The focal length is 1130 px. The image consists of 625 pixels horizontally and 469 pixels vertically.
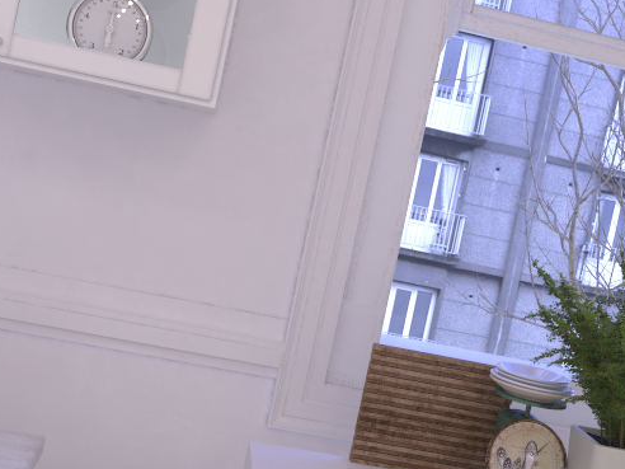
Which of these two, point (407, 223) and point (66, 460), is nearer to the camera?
point (66, 460)

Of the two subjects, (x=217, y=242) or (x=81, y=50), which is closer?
(x=81, y=50)

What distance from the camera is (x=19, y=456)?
6.96ft

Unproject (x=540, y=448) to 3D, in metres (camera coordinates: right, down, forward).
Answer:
(0.43, 0.40, 2.10)

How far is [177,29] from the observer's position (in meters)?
2.04

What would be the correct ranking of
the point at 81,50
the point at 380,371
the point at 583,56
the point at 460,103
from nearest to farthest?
1. the point at 81,50
2. the point at 380,371
3. the point at 583,56
4. the point at 460,103

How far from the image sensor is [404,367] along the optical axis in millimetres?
2209

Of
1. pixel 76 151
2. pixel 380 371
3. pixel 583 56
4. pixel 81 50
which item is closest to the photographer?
pixel 81 50

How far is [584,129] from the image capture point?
5919 mm

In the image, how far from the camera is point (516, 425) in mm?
2098

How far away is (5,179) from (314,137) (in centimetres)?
66

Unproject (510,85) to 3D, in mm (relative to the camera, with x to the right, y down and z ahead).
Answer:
(1041, -783, 5869)

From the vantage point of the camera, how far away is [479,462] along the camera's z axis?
2228mm

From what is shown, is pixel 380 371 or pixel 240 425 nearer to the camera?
pixel 380 371

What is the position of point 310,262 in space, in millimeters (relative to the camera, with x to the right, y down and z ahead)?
(-3, 61, 2478)

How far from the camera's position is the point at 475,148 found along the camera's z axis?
5881 millimetres

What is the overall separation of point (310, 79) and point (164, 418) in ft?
2.64

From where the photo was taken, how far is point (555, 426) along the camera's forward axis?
8.47 feet

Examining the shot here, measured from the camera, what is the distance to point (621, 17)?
2.65 metres

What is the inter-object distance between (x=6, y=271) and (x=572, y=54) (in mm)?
1371

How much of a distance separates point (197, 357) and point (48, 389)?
322mm

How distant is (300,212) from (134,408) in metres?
0.56

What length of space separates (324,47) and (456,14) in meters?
0.36
